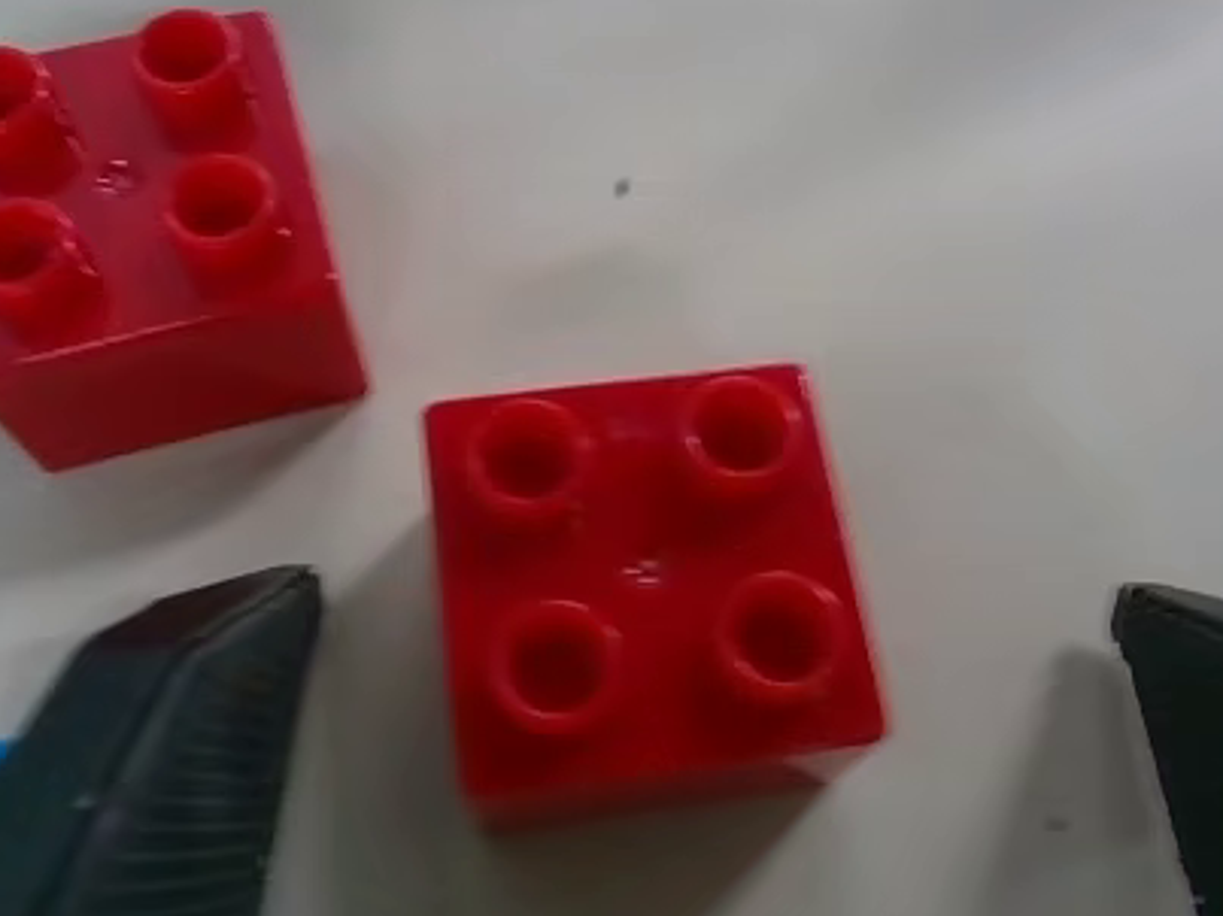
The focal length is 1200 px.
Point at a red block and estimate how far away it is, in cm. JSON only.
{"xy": [141, 283], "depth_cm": 9.6}
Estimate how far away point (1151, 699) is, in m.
0.088
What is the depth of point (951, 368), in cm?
11.4
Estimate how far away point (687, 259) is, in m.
0.120
